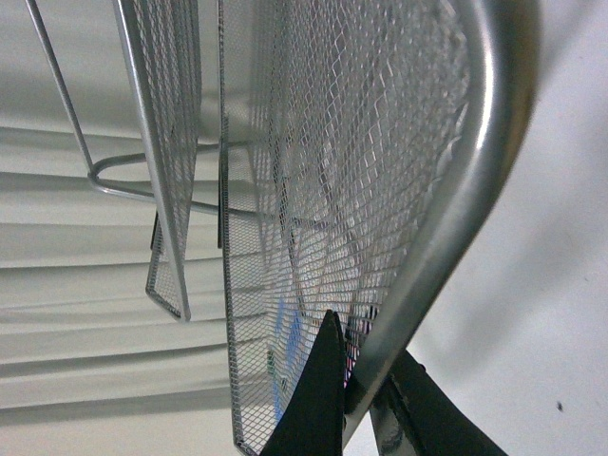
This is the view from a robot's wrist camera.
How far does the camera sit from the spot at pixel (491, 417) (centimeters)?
19.2 centimeters

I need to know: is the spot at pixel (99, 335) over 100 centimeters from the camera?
No

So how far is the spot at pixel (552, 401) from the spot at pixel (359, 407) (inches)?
5.0 inches

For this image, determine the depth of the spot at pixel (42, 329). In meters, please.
0.670 meters

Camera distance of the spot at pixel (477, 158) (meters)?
0.079 meters

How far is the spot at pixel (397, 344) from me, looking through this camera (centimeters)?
7.8 centimeters

